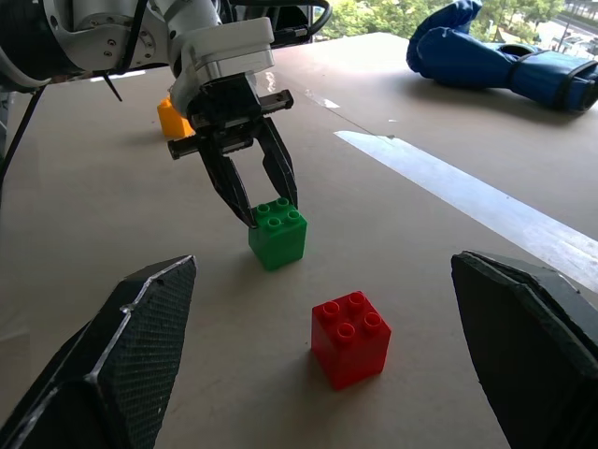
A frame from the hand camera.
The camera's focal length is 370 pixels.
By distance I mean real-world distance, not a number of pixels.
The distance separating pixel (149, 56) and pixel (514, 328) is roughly 319 millimeters.
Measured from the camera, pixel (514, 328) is 71 millimeters away.
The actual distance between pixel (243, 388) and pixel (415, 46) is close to 577 millimeters.
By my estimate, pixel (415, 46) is 585 millimeters from the camera.
